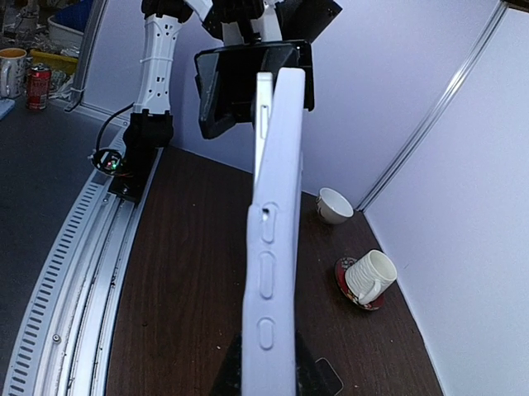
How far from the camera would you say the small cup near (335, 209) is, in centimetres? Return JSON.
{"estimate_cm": 73}
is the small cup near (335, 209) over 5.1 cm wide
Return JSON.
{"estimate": true}
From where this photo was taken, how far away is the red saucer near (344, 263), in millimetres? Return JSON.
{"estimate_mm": 661}
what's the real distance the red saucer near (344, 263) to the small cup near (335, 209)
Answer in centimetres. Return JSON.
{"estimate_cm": 15}
